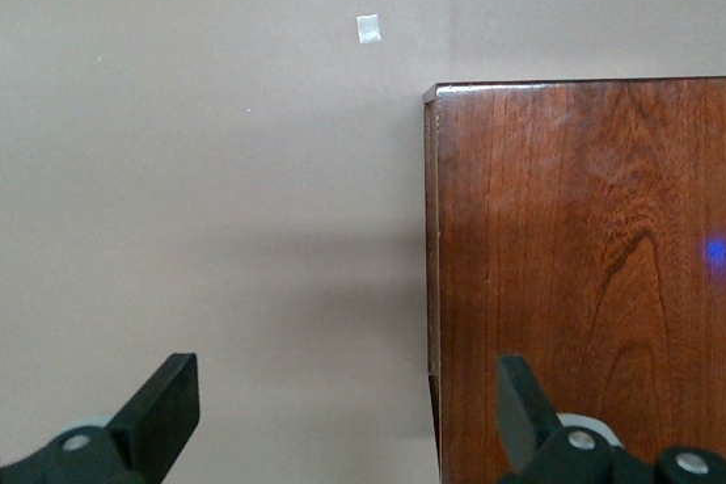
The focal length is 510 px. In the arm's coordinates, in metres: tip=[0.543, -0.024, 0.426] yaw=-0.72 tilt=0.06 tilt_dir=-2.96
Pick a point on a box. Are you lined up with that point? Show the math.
Box: pixel (599, 274)
Spot straight below the gripper: (386, 177)
Gap right in the picture ≈ 0.168 m
Gap up in the picture ≈ -0.047 m
Picture right, in the arm's axes = (cos(yaw), sin(yaw)) = (cos(-0.72), sin(-0.72)) = (0.752, -0.659)
Picture up, in the arm's axes = (-sin(yaw), cos(yaw)) = (0.659, 0.752)
Move = gap right · picture right + gap up · picture up = 0.168 · (0.752, -0.659) + (-0.047) · (0.659, 0.752) = (0.095, -0.146) m
New position = tip + move = (0.543, -0.024) + (0.095, -0.146) = (0.638, -0.170) m
Distance to move = √(0.095² + (-0.146)²) = 0.174 m
Lined up (within 0.02 m)? 0.174 ≥ 0.02, so no
